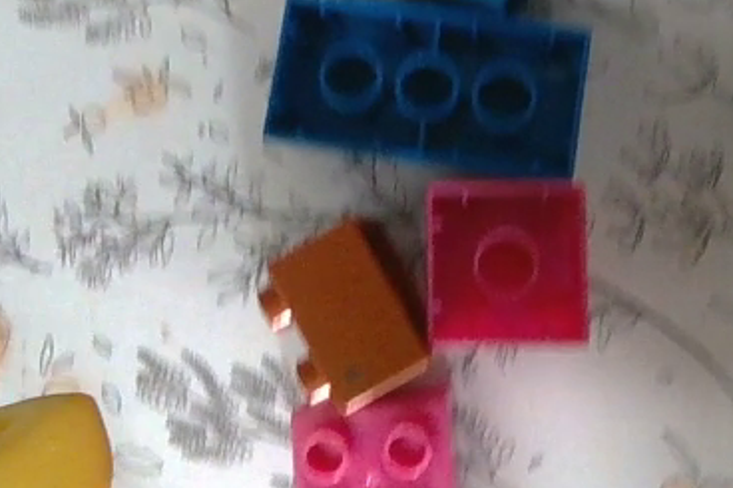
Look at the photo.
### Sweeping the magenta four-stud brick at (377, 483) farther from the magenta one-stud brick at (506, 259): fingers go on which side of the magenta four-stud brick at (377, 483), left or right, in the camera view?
right

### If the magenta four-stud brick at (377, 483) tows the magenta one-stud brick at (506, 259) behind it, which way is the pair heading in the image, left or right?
left

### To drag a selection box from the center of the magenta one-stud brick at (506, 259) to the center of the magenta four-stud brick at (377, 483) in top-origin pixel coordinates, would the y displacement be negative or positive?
positive

